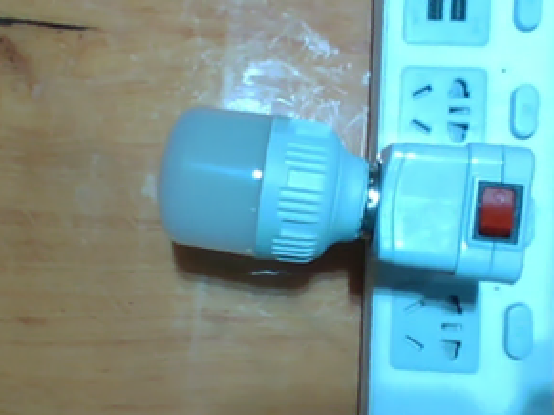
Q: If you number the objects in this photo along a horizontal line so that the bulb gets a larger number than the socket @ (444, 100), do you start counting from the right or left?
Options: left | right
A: right
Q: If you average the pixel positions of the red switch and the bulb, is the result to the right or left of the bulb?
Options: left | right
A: right
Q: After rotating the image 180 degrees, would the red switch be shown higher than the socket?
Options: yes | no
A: yes
